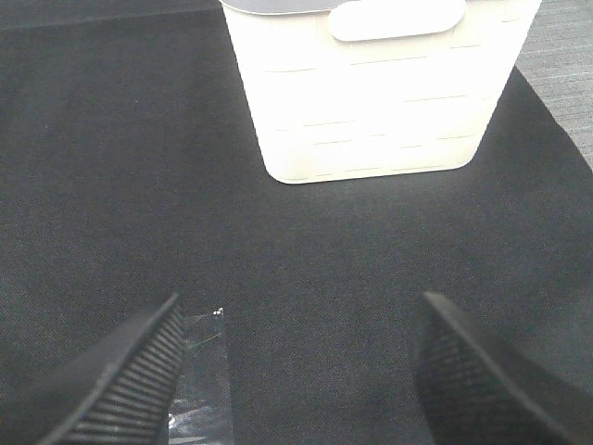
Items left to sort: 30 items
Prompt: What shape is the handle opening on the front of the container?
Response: A rounded, elongated slot

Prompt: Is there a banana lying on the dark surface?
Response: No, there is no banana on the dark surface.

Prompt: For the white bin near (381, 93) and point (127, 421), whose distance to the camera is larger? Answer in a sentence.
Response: The white bin near (381, 93) is deeper.

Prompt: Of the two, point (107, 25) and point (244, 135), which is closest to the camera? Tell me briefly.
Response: Point (244, 135), by the look of it.

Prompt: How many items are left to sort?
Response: 30 items

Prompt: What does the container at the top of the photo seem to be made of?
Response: It seems to be made of plastic.

